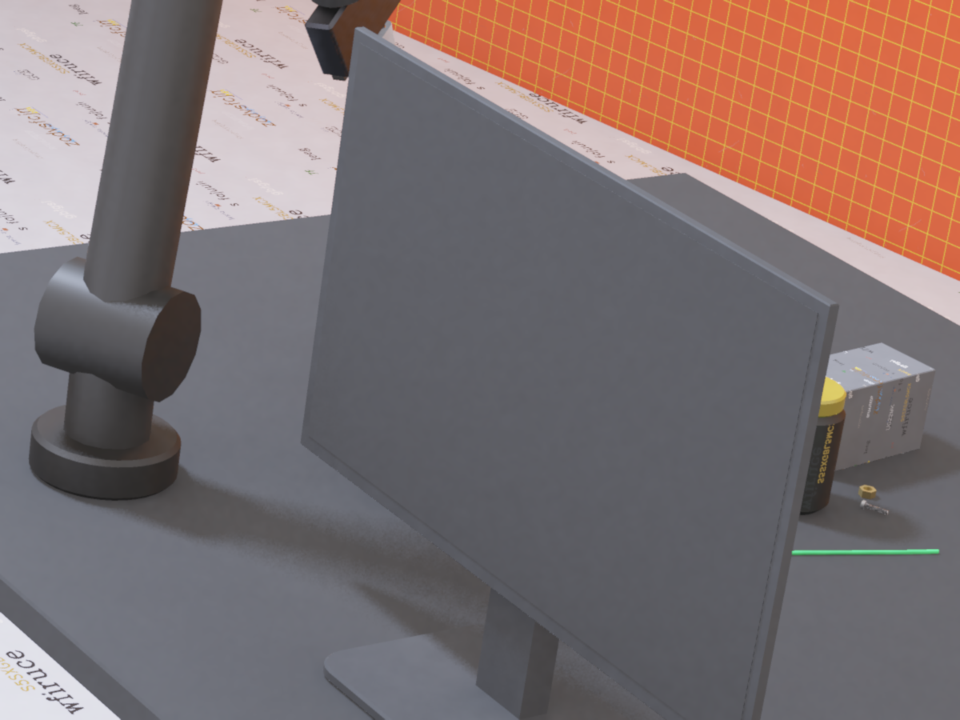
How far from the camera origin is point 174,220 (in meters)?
2.806

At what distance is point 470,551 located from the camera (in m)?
2.590

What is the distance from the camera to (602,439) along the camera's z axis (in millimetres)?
2446

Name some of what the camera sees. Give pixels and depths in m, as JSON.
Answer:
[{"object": "bolt", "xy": [873, 507], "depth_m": 3.030}]

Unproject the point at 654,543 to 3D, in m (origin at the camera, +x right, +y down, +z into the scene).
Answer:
(0.117, 0.123, 2.412)

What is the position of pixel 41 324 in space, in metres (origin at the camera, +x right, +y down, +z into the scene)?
(-0.345, -0.028, 2.826)

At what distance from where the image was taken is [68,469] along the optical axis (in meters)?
2.836

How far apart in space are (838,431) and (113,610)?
2.171ft

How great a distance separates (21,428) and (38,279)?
0.330 m

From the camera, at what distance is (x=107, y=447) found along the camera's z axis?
9.354 feet

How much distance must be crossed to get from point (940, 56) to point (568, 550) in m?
3.288

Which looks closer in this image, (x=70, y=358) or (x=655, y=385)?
(x=655, y=385)

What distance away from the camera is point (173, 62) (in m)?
2.758

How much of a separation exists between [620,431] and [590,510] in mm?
70

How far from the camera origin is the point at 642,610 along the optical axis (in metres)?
2.432

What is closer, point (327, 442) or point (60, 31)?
point (327, 442)

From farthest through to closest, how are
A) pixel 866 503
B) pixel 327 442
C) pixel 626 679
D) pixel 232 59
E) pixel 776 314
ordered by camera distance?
pixel 232 59
pixel 866 503
pixel 327 442
pixel 626 679
pixel 776 314

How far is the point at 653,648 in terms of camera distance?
2.426 metres
